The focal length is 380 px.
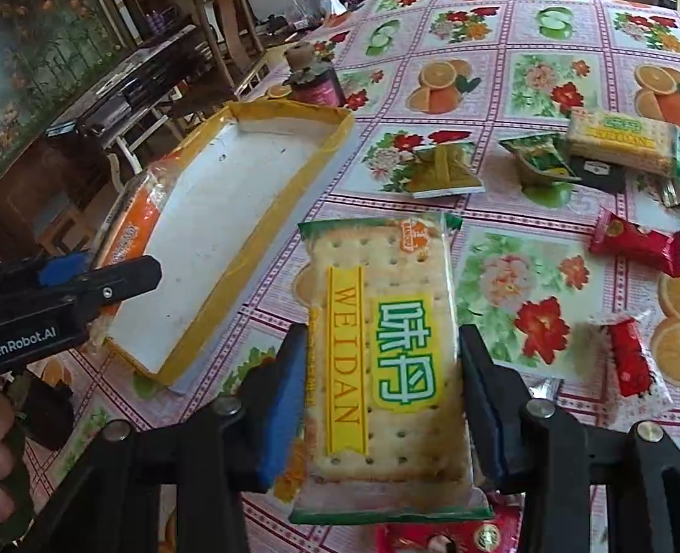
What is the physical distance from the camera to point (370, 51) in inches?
18.44

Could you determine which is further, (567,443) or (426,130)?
(426,130)

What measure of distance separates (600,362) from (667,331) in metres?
0.050

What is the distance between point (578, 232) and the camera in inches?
8.73

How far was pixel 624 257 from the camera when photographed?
0.641ft

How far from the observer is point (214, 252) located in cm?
33.6

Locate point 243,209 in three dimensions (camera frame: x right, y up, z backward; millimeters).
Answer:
(-94, 63, -359)

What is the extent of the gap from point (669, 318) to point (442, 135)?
25.3cm

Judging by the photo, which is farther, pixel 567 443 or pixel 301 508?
pixel 301 508

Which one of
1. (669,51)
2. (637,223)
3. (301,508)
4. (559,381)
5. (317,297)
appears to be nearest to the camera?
(301,508)

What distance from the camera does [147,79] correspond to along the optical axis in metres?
1.396

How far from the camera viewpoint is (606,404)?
0.158 m

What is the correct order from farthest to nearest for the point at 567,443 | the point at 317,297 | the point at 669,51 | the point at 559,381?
the point at 669,51 > the point at 559,381 > the point at 317,297 > the point at 567,443

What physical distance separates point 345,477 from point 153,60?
188.2 centimetres

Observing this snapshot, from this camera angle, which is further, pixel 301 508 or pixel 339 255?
pixel 339 255

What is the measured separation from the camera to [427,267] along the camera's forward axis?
0.388 feet

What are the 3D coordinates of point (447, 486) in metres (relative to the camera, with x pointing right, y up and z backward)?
(0.027, -0.056, -0.087)

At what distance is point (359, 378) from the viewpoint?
0.106m

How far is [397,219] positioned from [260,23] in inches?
119.39

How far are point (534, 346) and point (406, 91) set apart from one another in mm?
323

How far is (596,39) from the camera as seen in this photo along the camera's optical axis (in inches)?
11.40

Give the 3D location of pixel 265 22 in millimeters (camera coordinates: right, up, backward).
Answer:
(-600, 1840, -2336)

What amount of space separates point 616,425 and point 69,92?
3400 mm
